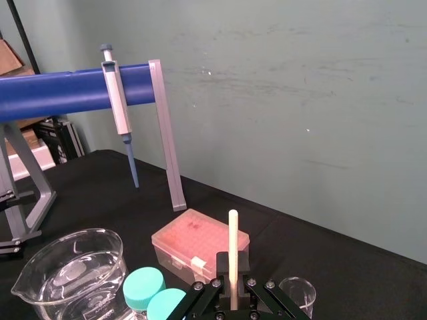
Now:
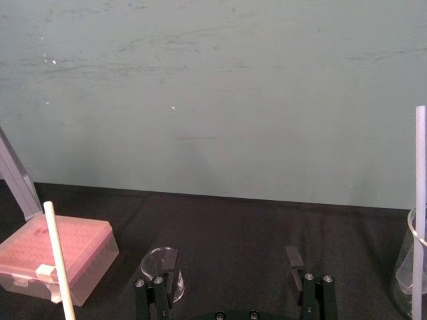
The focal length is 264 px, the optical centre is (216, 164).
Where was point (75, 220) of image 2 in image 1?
[219, 223]
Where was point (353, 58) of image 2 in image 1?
out of view
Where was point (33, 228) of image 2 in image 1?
[186, 220]
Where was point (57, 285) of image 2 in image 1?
[204, 278]
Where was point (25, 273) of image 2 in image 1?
[181, 258]
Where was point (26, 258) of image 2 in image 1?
[182, 246]
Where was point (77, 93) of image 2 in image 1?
[220, 102]
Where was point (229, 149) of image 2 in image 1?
[358, 183]
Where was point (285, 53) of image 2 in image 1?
out of view
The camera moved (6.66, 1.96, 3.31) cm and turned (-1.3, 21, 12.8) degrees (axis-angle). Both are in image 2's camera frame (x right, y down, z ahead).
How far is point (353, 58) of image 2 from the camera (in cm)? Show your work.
In image 1: out of view, so can't triangulate
Depth ~ 53.4 cm
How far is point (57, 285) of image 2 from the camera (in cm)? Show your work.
In image 1: (204, 278)
Lens distortion: small
With the camera's turn undone = (204, 278) rotated by (1.3, -21, -12.8) degrees = (130, 290)
Parallax in x = 130 - 57 = 73 px
Pixels from centre = 130 - 216 = -86 px
Depth = (focal length * move right - pixels from centre * move ahead) / parallax = (264 * 6.66 - (-86) * 3.31) / 73 = (1758.24 - (-284.66)) / 73 = 2042.9 / 73 = 28.0 cm
